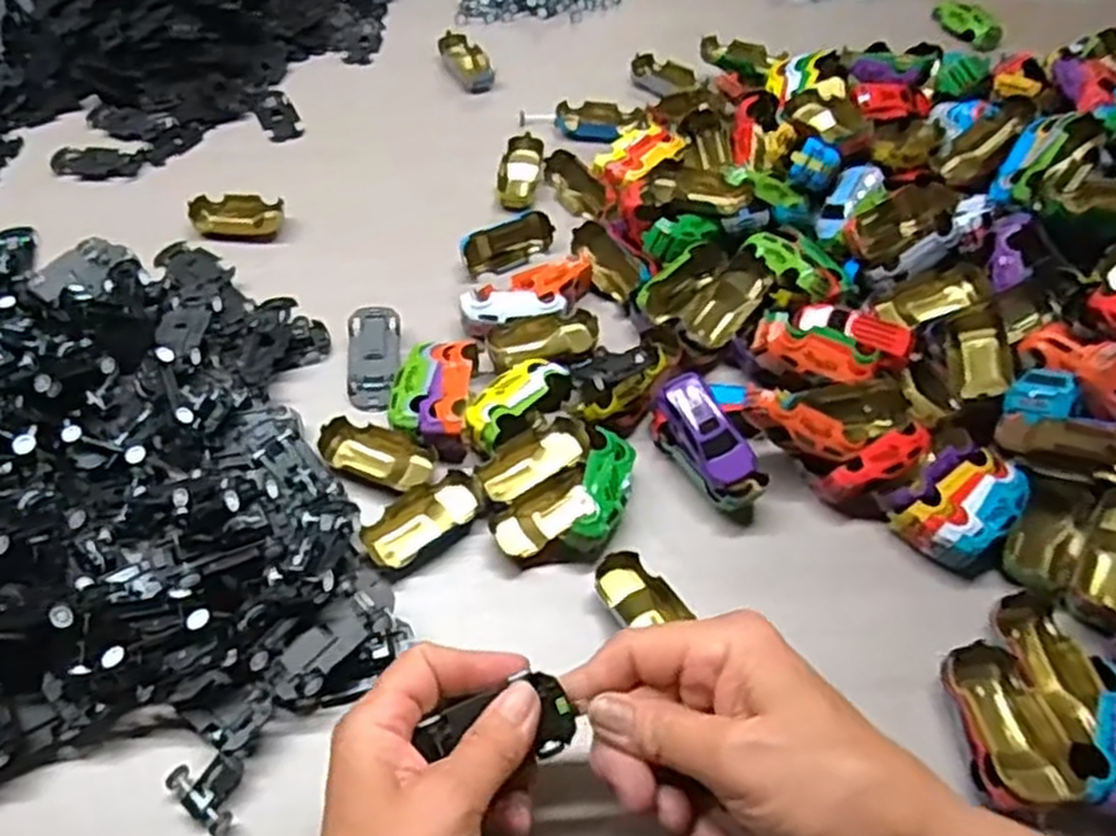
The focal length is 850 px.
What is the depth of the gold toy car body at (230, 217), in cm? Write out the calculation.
Opposite edges: (188, 216), (285, 216)
Real span ≈ 6.6 cm
Apparent span = 285 - 188 = 97 px
Distance from the camera = focal length · real span / apparent span = 850 · 6.6 / 97 = 57.8 cm
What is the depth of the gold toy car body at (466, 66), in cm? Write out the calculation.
Opposite edges: (443, 34), (489, 90)
Real span ≈ 5.9 cm
Apparent span = √((489 - 443)² + (90 - 34)²) = 72 px
Distance from the camera = focal length · real span / apparent span = 850 · 5.9 / 72 = 69.7 cm
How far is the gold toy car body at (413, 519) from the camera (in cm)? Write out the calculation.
Opposite edges: (369, 559), (478, 487)
Real span ≈ 6.6 cm
Apparent span = √((478 - 369)² + (559 - 487)²) = 131 px
Distance from the camera = focal length · real span / apparent span = 850 · 6.6 / 131 = 42.8 cm
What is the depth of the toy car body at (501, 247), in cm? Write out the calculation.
Opposite edges: (463, 262), (554, 226)
Real span ≈ 6.4 cm
Apparent span = √((554 - 463)² + (262 - 226)²) = 98 px
Distance from the camera = focal length · real span / apparent span = 850 · 6.4 / 98 = 55.5 cm
